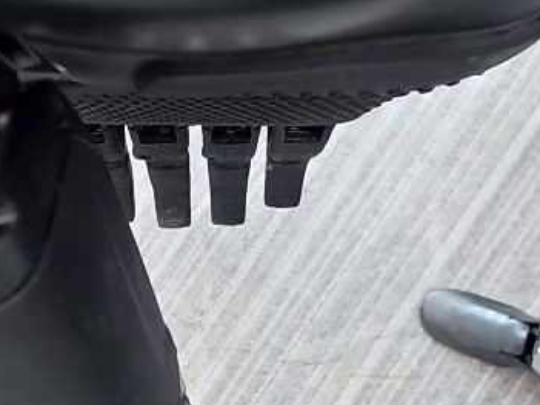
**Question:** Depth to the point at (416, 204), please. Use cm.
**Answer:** 63.3 cm

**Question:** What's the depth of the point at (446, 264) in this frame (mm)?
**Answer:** 620 mm

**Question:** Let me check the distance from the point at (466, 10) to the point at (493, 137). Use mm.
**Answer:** 613 mm

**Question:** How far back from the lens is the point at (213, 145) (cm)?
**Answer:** 13.8 cm

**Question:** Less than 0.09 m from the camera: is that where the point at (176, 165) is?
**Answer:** no

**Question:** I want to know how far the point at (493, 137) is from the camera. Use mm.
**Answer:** 619 mm

